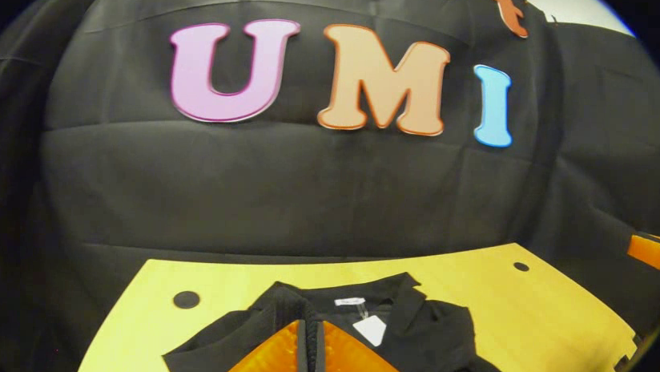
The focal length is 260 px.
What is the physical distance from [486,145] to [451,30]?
0.39 meters

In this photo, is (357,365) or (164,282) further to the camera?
(164,282)

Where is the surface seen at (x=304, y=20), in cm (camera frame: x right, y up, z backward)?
(-5.0, 44.5, -47.6)

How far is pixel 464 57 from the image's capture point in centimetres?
54.9

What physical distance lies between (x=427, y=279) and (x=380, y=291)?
0.468 ft

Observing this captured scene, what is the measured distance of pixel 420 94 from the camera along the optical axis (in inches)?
21.70

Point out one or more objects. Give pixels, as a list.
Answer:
- worktop (554, 313)
- black garment (435, 345)

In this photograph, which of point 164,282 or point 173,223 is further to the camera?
point 173,223

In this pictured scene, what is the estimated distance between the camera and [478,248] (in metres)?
0.69

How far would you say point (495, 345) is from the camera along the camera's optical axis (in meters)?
0.27

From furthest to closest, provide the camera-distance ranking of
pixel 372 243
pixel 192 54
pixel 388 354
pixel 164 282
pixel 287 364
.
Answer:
pixel 372 243, pixel 192 54, pixel 164 282, pixel 388 354, pixel 287 364

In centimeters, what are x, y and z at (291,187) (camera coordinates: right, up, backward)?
(-8.4, -0.3, -55.6)

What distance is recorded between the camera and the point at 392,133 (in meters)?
0.57

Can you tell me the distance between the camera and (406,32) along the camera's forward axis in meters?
0.51

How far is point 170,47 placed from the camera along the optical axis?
1.442 ft

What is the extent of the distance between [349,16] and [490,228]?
0.78 metres

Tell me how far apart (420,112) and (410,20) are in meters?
0.30

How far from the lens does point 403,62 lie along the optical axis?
52.1 centimetres
